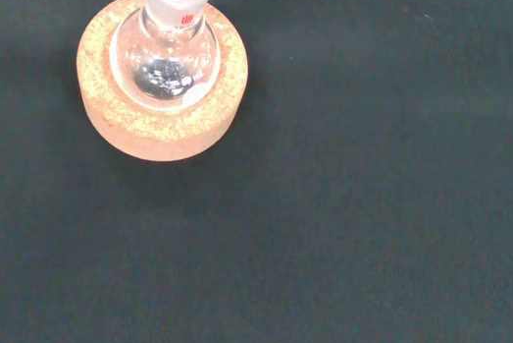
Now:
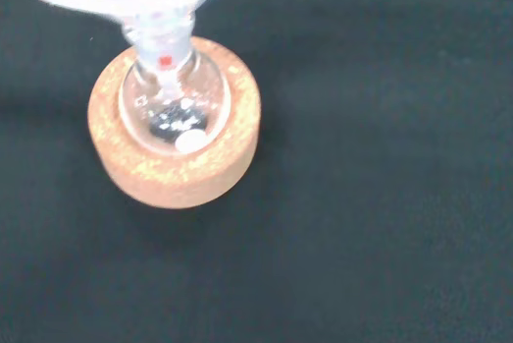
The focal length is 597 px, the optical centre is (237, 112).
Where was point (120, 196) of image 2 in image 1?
[111, 151]
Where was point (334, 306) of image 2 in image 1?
[318, 245]
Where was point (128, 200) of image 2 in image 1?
[120, 156]
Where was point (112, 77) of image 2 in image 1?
[98, 32]
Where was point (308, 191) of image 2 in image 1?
[289, 141]
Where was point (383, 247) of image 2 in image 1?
[358, 190]
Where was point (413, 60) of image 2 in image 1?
[379, 15]
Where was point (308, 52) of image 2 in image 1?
[282, 6]
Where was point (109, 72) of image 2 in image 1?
[94, 27]
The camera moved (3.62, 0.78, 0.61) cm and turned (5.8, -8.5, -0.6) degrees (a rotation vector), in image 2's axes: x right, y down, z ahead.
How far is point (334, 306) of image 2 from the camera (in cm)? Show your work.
In image 1: (318, 245)
Lens distortion: small
Without the rotation = (318, 245) rotated by (-5.8, 8.5, 0.6) degrees = (413, 317)
Shift in x = 413 - 334 = 79 px
Pixels from centre = 413 - 237 = 176 px
Depth = (focal length * move right - pixels from centre * move ahead) / shift = (597 * 3.62 - 176 * 0.61) / 79 = (2161.14 - 107.36) / 79 = 2053.78 / 79 = 26.0 cm
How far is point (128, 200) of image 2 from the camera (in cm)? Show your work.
In image 1: (120, 156)
Lens distortion: small
Without the rotation = (120, 156) rotated by (-5.8, 8.5, 0.6) degrees = (208, 215)
Shift in x = 208 - 128 = 80 px
Pixels from centre = 208 - 237 = -29 px
Depth = (focal length * move right - pixels from centre * move ahead) / shift = (597 * 3.62 - (-29) * 0.61) / 80 = (2161.14 - (-17.69)) / 80 = 2178.83 / 80 = 27.2 cm
